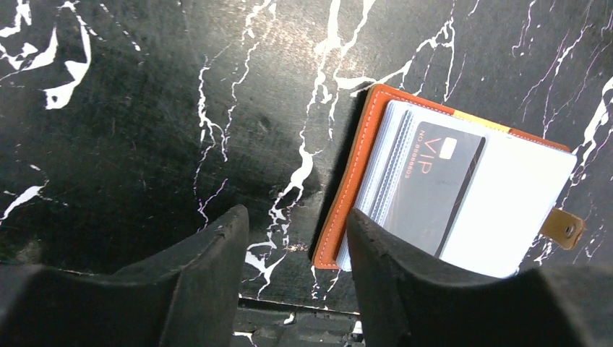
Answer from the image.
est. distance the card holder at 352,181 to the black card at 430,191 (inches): 2
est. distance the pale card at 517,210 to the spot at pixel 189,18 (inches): 8
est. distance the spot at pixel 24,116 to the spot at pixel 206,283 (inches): 4
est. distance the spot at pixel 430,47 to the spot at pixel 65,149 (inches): 7
